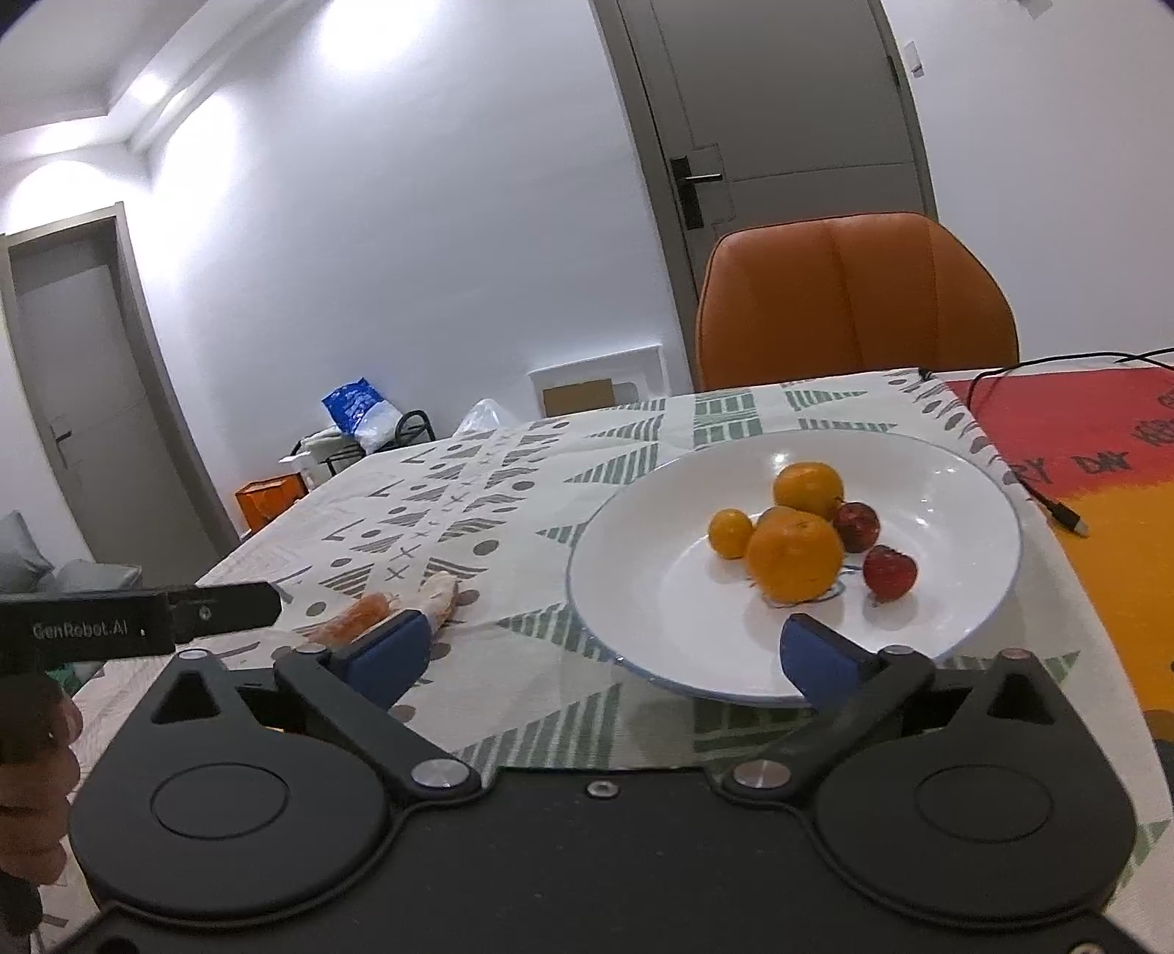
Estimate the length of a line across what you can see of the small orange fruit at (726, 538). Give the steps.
Actual size: about 2.5 cm
Opposite edges: (720, 555), (738, 510)
Apparent size = sqrt((738 - 720)^2 + (555 - 510)^2) = 48 px
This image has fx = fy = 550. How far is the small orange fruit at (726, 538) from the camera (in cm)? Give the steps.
Depth = focal length * actual size / apparent size = 550 * 2.5 / 48 = 28.6 cm
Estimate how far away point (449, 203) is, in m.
1.644
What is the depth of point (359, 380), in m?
2.015
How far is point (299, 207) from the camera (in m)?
1.732
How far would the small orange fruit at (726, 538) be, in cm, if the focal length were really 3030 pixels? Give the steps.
Depth = focal length * actual size / apparent size = 3030 * 2.5 / 48 = 157.8 cm
